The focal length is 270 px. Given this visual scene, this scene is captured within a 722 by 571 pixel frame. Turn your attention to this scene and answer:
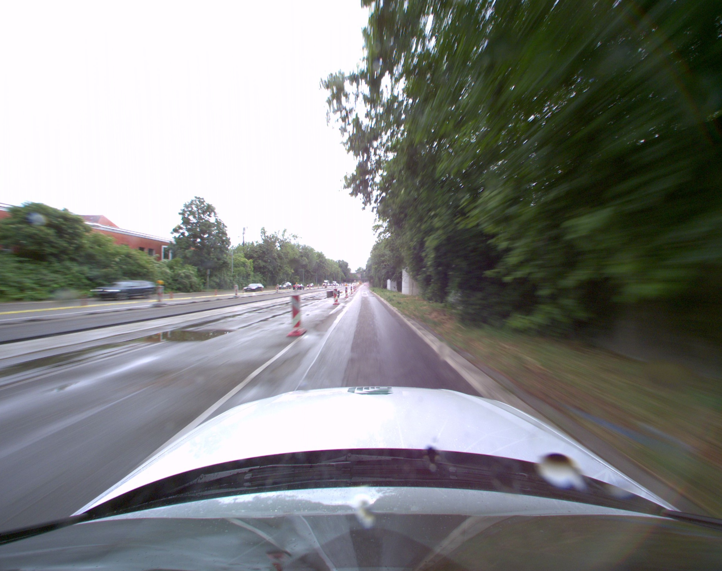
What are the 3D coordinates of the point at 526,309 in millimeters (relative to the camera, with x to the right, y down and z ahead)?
(4772, 764, 8043)

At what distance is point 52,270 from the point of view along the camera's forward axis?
2322 centimetres

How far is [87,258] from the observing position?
88.5ft

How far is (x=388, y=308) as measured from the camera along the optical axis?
17059 mm

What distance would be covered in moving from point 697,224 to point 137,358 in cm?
879

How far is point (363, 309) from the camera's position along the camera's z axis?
16.4 metres

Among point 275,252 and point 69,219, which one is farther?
point 275,252

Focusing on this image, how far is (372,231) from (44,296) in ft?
103

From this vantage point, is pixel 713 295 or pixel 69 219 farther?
pixel 69 219

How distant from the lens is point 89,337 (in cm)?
808

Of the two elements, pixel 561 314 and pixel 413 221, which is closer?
pixel 561 314

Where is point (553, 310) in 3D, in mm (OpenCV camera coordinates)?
(4062, 562, 5840)

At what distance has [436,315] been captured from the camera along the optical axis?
36.9 feet

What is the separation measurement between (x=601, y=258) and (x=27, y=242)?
120ft

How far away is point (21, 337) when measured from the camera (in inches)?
287

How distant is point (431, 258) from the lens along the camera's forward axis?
8403 mm

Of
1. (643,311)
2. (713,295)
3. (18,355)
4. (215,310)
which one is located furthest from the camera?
(215,310)

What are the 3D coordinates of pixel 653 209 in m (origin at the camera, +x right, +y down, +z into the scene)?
(3.96, -1.01, 3.73)

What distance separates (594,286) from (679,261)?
12.9 ft

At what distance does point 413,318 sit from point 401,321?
20.0 inches

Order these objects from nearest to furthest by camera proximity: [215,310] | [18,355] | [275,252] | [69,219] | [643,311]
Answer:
[643,311] → [18,355] → [215,310] → [69,219] → [275,252]

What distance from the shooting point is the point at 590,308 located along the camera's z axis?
6259 millimetres

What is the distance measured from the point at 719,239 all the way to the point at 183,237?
48494 millimetres
